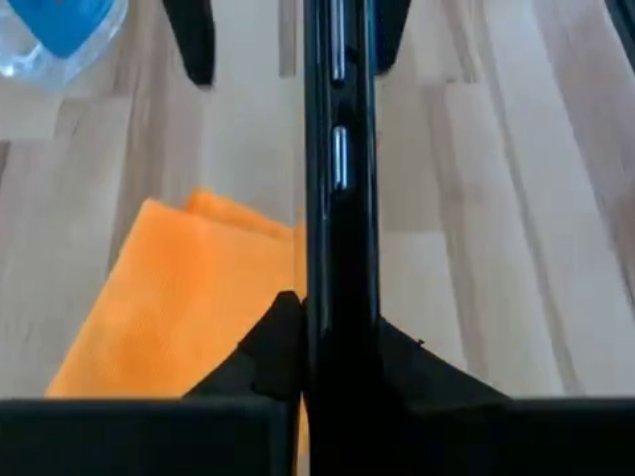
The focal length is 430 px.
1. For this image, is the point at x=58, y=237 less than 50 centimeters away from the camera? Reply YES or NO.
YES
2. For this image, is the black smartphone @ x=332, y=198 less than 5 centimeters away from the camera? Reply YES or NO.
NO
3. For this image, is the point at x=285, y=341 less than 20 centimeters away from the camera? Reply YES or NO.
YES
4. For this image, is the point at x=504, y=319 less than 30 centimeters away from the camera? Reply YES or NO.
YES
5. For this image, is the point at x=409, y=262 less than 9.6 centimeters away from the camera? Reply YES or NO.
NO
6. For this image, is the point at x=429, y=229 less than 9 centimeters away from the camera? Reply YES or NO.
NO
